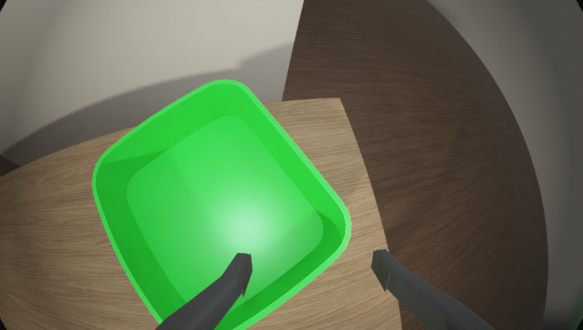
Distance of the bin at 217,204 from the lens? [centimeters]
27.0 cm
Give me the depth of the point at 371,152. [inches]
43.6 in
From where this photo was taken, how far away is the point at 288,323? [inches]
9.0 in
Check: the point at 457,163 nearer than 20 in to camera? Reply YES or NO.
NO
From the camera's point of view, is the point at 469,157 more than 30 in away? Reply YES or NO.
YES
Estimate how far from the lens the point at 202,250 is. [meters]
0.245 m
